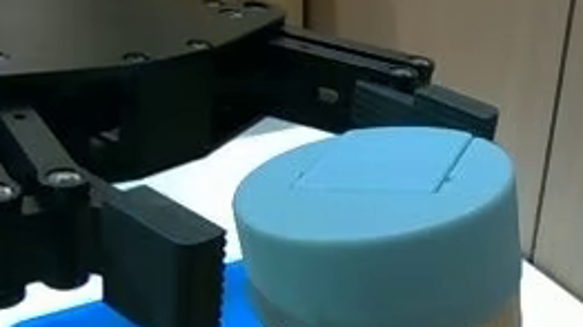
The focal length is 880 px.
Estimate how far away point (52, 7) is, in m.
0.187
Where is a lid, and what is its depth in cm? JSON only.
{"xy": [381, 245], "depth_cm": 12.1}
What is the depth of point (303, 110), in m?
0.205
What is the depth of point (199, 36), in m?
0.186
